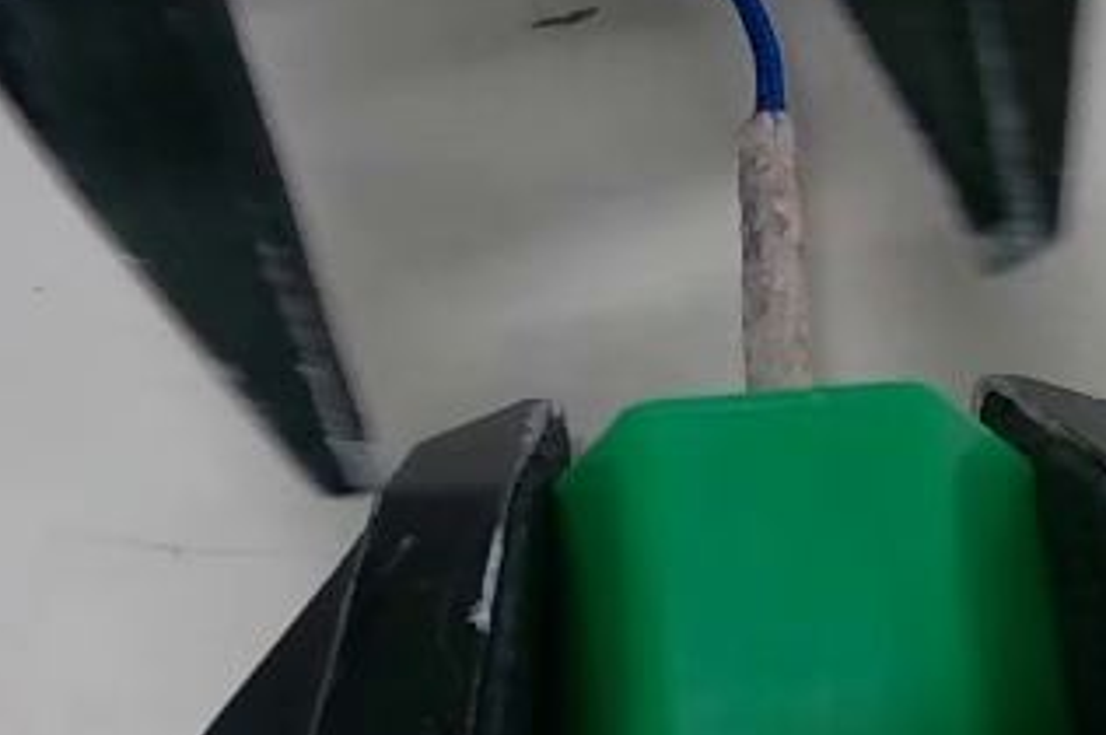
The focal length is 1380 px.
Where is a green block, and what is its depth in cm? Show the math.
Position in the image: (803, 677)
Endpoints: (560, 676), (1061, 668)
Size in the image = √((1061 − 560)² + (676 − 668)²) = 501 px
Physical size ≈ 2.8 cm
Depth = focal length × physical size / size in the image = 1380 × 2.8 / 501 = 7.7 cm
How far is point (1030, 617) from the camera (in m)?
0.08
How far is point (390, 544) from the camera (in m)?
0.07
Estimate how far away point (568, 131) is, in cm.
11.5
